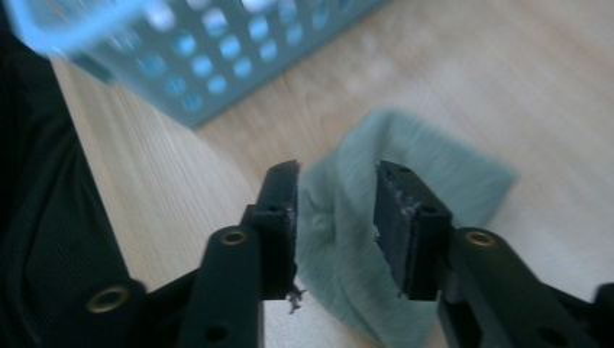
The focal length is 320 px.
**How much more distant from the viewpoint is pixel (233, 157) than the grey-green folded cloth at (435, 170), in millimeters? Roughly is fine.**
34

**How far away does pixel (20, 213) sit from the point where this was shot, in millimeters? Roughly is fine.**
219

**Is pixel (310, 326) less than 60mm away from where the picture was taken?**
no

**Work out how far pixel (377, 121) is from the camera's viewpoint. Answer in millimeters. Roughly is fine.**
149

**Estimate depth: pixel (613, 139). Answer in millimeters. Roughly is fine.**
135

